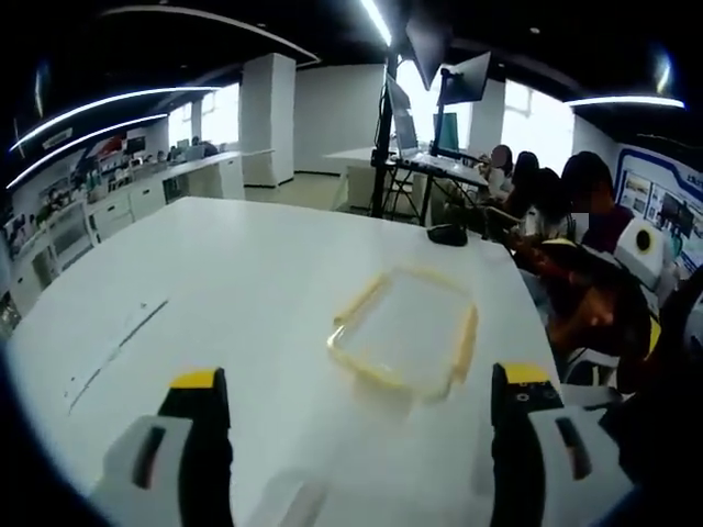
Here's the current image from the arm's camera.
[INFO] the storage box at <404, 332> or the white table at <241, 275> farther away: white table
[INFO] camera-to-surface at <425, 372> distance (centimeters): 22.0
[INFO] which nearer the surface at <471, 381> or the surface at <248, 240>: surface at <471, 381>
